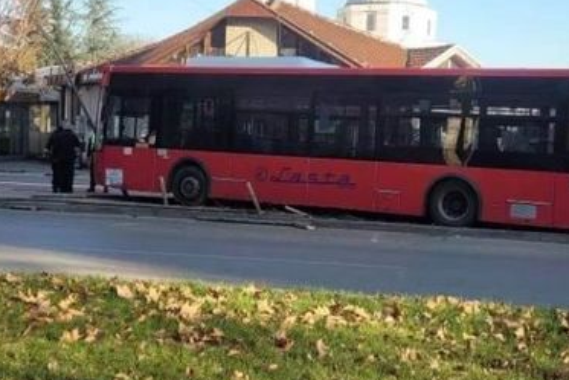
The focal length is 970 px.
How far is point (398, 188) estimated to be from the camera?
18.0 metres

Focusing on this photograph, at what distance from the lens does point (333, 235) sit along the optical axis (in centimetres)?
1644

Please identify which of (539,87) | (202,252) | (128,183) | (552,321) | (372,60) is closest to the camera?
(552,321)

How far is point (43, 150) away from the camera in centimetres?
4574

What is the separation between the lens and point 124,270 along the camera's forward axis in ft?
35.7

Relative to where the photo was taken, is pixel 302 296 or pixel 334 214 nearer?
pixel 302 296

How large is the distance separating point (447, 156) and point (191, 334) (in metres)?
11.4

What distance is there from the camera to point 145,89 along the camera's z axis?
64.8 ft

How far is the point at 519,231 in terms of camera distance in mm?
17273

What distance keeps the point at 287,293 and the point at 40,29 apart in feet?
150

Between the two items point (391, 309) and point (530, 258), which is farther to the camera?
point (530, 258)

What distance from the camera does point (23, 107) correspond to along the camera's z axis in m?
46.4

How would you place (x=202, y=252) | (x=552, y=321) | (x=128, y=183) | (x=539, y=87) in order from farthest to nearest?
(x=128, y=183), (x=539, y=87), (x=202, y=252), (x=552, y=321)

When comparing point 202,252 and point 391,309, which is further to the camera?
point 202,252

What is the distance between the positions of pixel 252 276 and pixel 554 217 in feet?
25.7

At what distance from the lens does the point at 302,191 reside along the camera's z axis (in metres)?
18.7

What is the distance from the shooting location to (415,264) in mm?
12832

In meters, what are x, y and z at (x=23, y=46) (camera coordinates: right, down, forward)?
(-13.20, -7.25, 48.67)

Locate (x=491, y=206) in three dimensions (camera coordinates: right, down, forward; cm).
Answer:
(368, 29, 1737)

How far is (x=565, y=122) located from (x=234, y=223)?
6050mm

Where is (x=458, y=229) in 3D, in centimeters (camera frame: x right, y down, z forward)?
(304, 69, 1712)

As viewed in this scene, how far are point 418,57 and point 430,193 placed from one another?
31.1 metres

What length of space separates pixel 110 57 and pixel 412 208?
42479 millimetres
